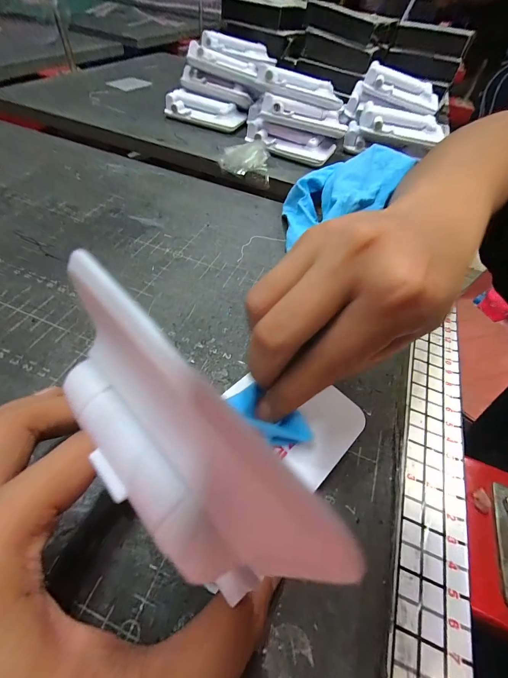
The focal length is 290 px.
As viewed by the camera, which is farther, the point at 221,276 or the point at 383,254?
the point at 221,276

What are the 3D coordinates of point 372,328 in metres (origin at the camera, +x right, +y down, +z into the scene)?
(0.044, -0.004, 0.108)

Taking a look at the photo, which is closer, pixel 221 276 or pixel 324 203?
pixel 221 276

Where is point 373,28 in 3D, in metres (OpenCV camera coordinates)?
(0.174, -0.454, 0.422)

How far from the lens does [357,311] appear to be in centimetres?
10.9

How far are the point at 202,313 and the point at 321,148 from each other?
0.958 feet

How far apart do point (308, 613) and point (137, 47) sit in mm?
1029

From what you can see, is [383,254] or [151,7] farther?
[151,7]

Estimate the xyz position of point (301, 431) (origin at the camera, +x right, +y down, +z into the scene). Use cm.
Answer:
(2.3, 4.5, 14.0)

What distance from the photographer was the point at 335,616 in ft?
0.372

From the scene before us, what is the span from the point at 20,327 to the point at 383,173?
0.324 m

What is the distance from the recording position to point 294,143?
1.174ft

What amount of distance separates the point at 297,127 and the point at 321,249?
1.065 feet

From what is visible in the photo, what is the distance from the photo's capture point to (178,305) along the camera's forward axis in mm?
203

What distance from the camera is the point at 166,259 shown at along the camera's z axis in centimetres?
23.2

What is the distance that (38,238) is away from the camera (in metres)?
0.232

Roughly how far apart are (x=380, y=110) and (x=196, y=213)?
28.6 centimetres

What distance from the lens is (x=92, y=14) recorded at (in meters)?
0.814

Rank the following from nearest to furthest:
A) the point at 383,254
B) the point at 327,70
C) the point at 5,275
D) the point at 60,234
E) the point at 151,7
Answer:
the point at 383,254 < the point at 5,275 < the point at 60,234 < the point at 327,70 < the point at 151,7

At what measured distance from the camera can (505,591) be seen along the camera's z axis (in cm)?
14.1

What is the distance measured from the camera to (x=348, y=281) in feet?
0.359

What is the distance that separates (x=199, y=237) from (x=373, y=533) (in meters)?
0.239

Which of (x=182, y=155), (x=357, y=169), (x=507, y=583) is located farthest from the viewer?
(x=182, y=155)
